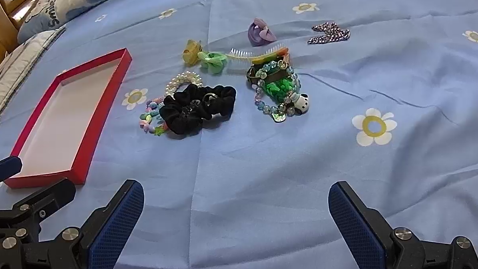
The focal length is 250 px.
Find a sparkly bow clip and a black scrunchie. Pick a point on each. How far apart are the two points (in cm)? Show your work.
Sparkly bow clip: at (259, 33), depth ≈ 37.4 cm
Black scrunchie: at (183, 112), depth ≈ 28.1 cm
Offset across the image ≈ 15.9 cm
Depth offset = 37.4 - 28.1 = 9.3 cm
Total distance = sqrt(offset across the image^2 + depth offset^2) = sqrt(15.9^2 + 9.3^2) = 18.4 cm
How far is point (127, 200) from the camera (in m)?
0.09
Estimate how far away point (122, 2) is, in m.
0.77
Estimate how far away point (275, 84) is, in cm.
28.8
